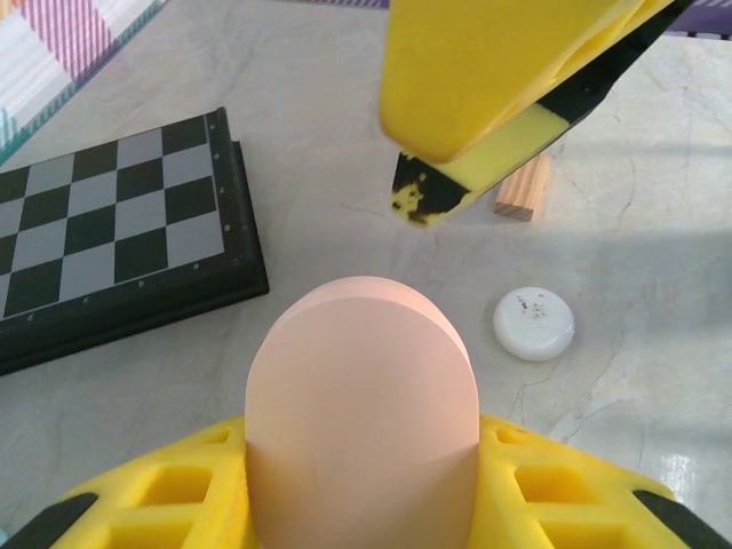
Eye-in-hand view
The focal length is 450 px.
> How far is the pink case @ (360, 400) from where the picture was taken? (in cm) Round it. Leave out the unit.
7
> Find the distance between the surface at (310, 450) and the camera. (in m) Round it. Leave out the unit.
0.07
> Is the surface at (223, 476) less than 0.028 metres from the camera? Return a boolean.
False
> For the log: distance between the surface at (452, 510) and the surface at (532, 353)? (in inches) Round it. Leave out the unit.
9
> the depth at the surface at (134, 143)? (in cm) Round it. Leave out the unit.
39
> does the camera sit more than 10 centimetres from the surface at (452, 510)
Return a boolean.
False
